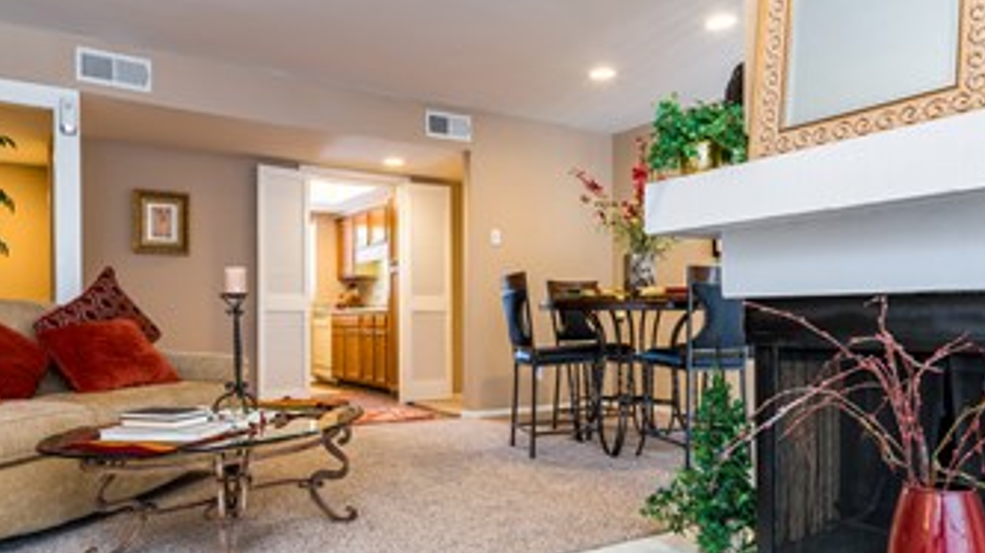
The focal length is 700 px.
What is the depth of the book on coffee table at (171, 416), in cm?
229.9
